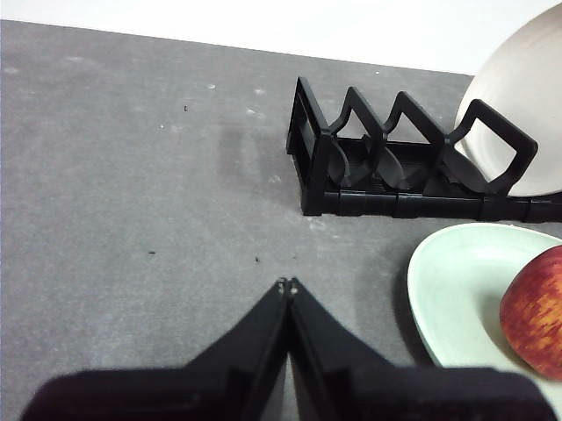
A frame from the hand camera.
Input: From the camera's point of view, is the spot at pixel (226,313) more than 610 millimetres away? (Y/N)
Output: N
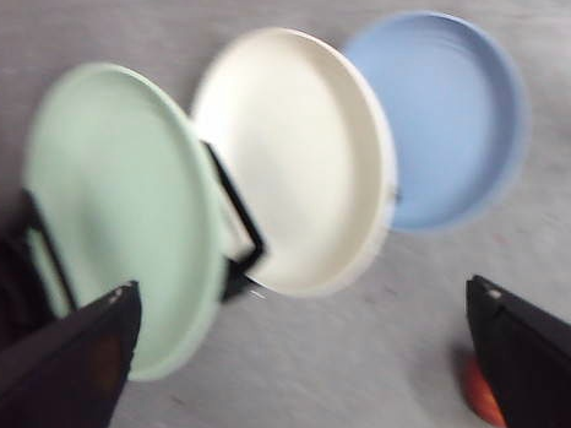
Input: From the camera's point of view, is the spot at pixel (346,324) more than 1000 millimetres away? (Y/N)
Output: N
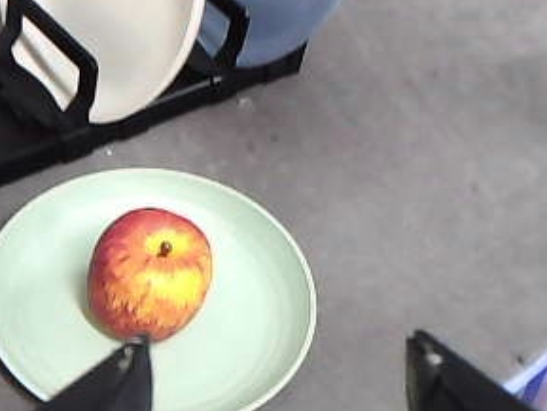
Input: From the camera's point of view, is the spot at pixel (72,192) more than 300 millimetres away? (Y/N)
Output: Y
